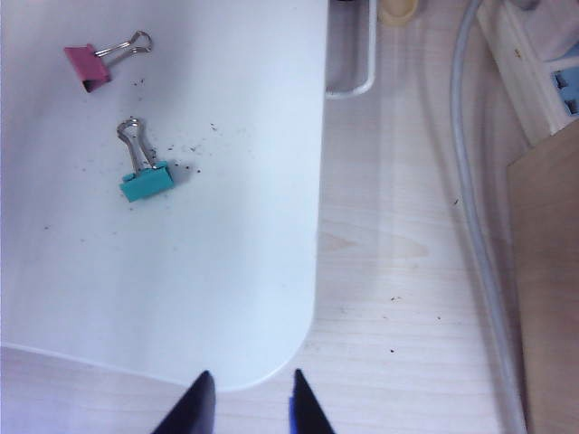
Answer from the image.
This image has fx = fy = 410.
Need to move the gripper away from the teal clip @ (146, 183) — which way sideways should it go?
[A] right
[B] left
[A] right
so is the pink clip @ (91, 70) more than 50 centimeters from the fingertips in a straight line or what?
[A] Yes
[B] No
[B] No
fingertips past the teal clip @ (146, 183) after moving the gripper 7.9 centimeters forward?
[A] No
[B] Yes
[A] No
